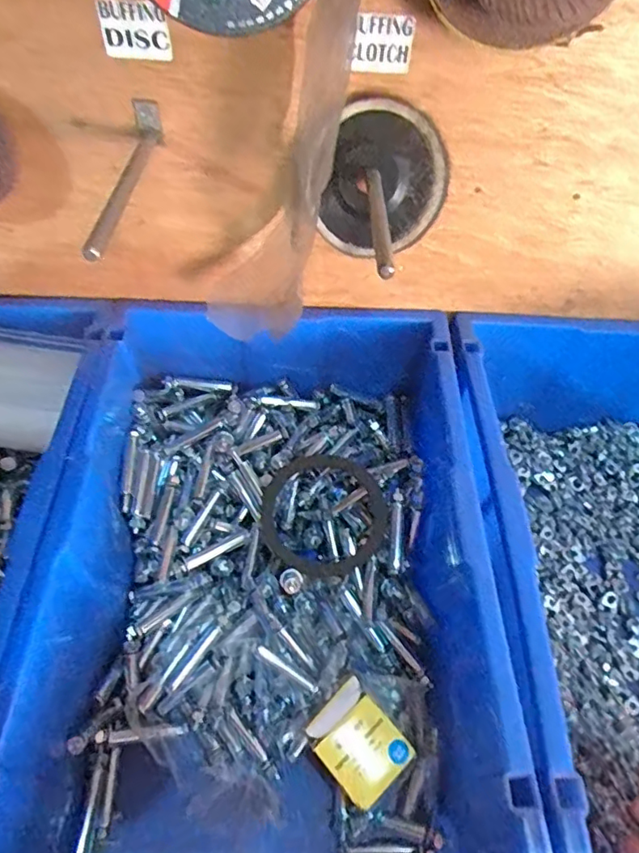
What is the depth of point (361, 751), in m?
0.385
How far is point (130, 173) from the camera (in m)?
0.320
